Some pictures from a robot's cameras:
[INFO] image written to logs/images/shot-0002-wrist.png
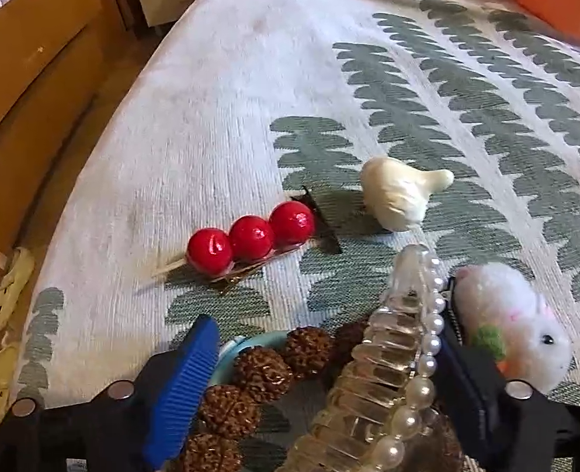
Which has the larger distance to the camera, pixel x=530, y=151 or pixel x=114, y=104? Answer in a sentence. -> Pixel x=114, y=104, it's more distant.
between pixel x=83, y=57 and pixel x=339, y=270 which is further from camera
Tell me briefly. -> Farther: pixel x=83, y=57
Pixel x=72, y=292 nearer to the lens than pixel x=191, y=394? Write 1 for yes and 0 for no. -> 0
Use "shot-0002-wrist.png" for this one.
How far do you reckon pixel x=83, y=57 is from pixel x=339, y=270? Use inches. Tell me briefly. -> Somewhere around 44.0 inches.
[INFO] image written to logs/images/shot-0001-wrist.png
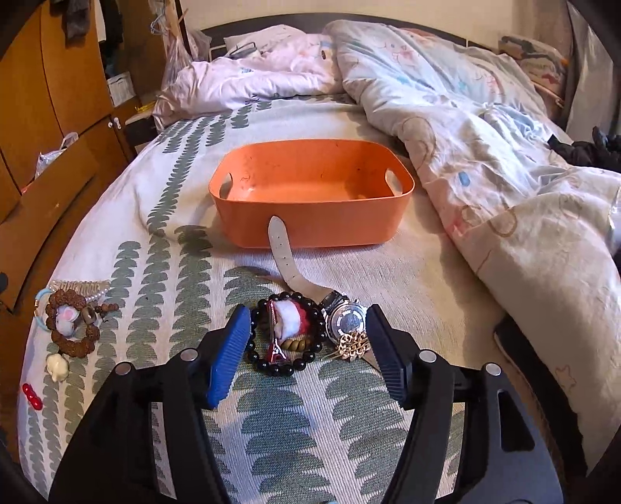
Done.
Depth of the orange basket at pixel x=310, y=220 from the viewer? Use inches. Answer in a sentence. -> That's 8.1 inches.
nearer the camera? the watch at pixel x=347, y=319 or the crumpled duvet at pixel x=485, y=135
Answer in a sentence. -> The watch is closest.
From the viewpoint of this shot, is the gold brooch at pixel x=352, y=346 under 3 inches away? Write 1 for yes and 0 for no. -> 0
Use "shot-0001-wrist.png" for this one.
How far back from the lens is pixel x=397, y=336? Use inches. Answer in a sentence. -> Its depth is about 3.4 inches.
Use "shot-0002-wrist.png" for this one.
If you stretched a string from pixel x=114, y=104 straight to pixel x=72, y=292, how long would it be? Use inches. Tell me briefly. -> Straight line: 44.6 inches.
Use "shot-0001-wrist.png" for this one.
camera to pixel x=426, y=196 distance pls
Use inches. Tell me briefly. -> Depth: 11.7 inches.
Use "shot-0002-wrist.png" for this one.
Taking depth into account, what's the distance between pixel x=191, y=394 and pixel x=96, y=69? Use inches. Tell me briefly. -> Approximately 48.1 inches.
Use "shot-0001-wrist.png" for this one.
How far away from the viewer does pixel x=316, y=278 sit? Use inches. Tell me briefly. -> 9.0 inches, roughly.
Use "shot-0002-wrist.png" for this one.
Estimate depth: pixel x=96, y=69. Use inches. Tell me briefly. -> Estimated at 38.2 inches.
